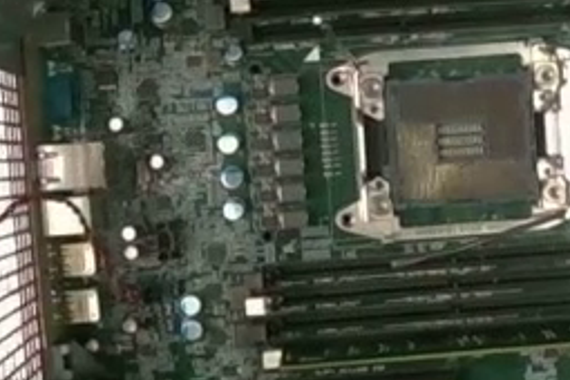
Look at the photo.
Prompt: How much is the width of the processor chip seen at (x=459, y=135)?
Response: 0.057 metres.

